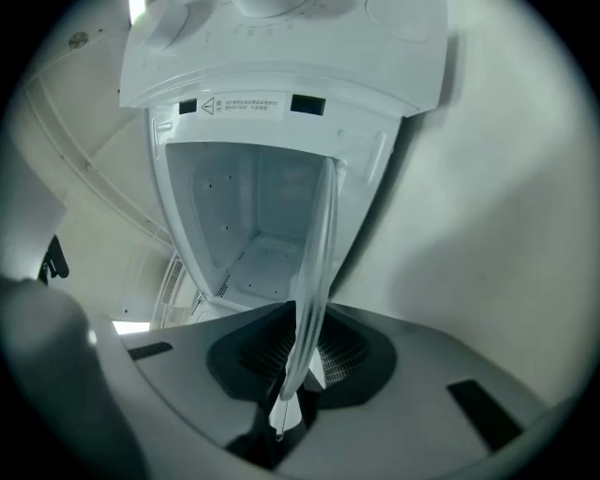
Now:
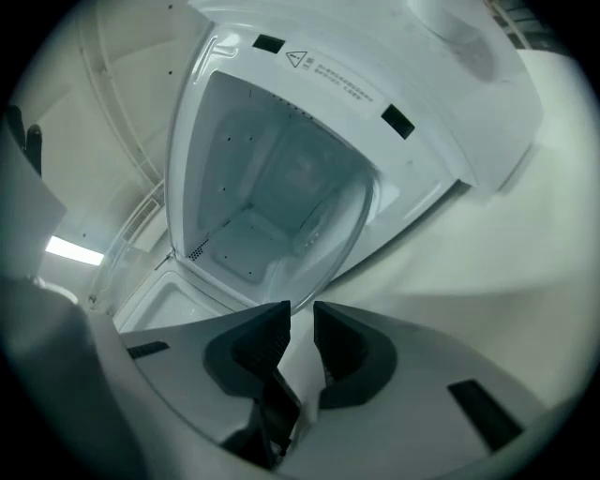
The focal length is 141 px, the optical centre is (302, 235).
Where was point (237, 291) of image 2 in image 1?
hidden
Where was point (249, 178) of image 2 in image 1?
[246, 209]
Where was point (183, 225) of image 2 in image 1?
[200, 269]
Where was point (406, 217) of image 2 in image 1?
[370, 181]
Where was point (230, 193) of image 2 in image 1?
[234, 229]
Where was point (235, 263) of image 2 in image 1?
[260, 288]
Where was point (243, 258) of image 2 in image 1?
[265, 281]
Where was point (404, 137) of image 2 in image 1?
[321, 113]
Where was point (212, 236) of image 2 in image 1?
[232, 271]
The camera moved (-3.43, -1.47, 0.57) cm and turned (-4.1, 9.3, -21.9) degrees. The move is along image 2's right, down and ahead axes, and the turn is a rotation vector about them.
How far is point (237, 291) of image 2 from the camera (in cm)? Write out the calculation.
In image 1: hidden, so can't triangulate
Estimated depth: about 23.8 cm
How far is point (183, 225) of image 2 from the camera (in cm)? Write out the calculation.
In image 1: (200, 269)
Lens distortion: too large to triangulate
Estimated depth: about 16.5 cm
